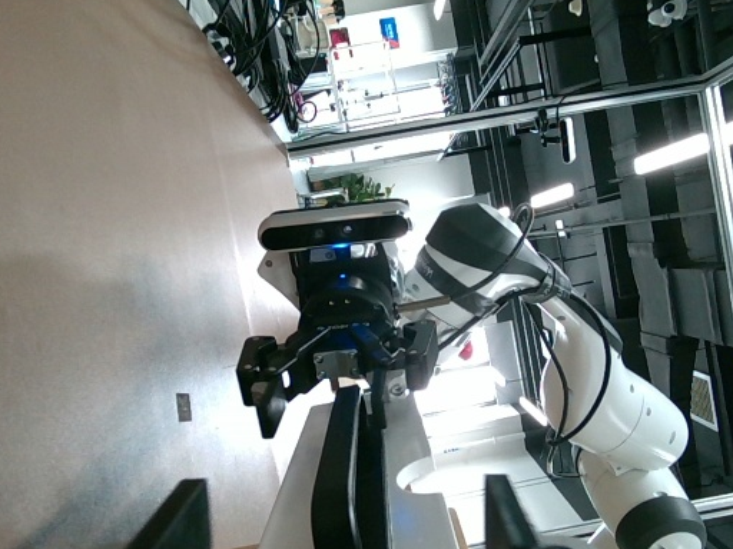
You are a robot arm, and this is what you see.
Q1. In this picture, how far from the camera is the surface at x=9, y=20? Answer in a sentence.
A1. Along the camera's viewing axis, the surface at x=9, y=20 is 12.7in out.

Q2. the surface at x=523, y=270 or the surface at x=527, y=107 nearer to camera
Answer in a sentence.
A2. Looking at the surface at x=523, y=270 and the surface at x=527, y=107, what sits nearer the lens is the surface at x=523, y=270.

Q3. The surface at x=136, y=146 closer than 9.2in to the lens? Yes or no?
A3. no

Q4. Between the surface at x=224, y=541 and the surface at x=523, y=270, how far is it? Answer in a sentence.
A4. The distance from the surface at x=523, y=270 to the surface at x=224, y=541 is 14.7in.

Q5. Find the distance between the surface at x=239, y=32 and the camera. Answer in a sentence.
A5. The camera sees the surface at x=239, y=32 at a depth of 39.0in.

